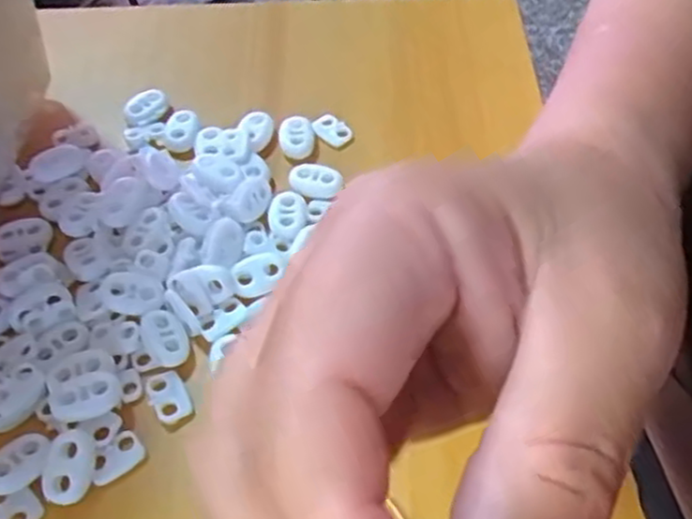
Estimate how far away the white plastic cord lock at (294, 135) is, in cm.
31.4
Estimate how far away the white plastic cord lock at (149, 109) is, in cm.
33.1
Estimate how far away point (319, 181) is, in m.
0.296
